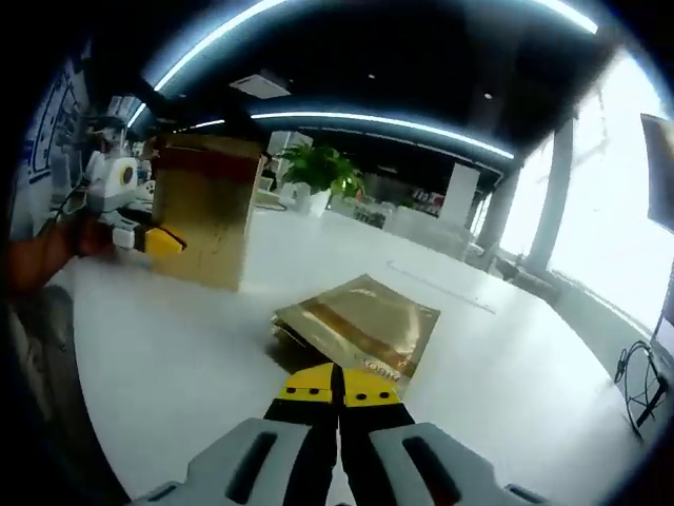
depth gap pixel (484,132) vs pixel (359,400) ... 2.89 m.
pixel (274,303) depth (from camera) ... 0.25 m.
pixel (509,143) distance from lens ... 2.89 m.
pixel (398,190) z distance from camera ... 5.77 m.
distance from camera to pixel (256,80) ... 2.62 m.
camera range to pixel (317,170) ... 0.83 m.
